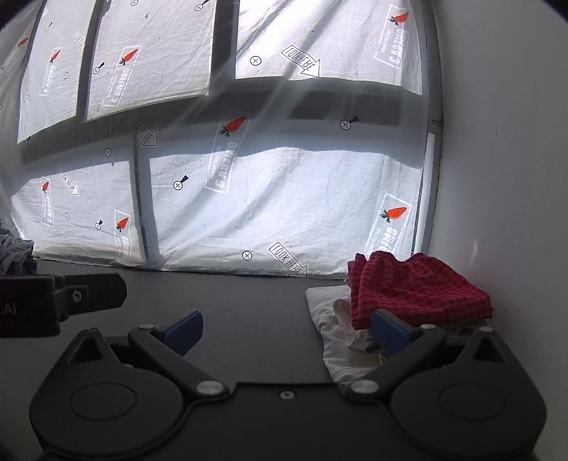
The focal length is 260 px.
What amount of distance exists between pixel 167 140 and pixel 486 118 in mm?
803

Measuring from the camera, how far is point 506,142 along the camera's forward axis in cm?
34.5

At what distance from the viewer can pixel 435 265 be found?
0.474 meters

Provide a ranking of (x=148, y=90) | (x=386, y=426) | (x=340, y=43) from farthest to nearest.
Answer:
1. (x=148, y=90)
2. (x=340, y=43)
3. (x=386, y=426)

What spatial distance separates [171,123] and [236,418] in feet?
2.519

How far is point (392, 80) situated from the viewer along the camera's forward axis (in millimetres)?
564

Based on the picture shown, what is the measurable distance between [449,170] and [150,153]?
2.754 feet

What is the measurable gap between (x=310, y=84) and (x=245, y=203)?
0.367m

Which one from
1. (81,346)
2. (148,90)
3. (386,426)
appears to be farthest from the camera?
(148,90)

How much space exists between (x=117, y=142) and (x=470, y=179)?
3.237 ft

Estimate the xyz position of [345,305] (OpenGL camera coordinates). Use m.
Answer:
(0.118, -0.124, -0.540)

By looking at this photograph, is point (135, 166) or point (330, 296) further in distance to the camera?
point (135, 166)

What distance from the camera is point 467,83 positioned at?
1.418 feet

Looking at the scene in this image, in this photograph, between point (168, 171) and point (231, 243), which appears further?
point (231, 243)

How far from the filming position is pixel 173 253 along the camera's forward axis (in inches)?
31.05

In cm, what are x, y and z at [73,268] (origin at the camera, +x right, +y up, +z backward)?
(-82.1, -8.6, -75.3)

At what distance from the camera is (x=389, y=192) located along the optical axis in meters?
0.666

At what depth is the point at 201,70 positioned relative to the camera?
58.6 centimetres

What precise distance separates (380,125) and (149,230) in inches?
29.26

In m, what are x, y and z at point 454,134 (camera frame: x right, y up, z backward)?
(0.424, 0.290, -0.541)

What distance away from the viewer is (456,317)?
348mm

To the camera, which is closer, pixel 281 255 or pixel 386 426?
pixel 386 426

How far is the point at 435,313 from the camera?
1.153 feet
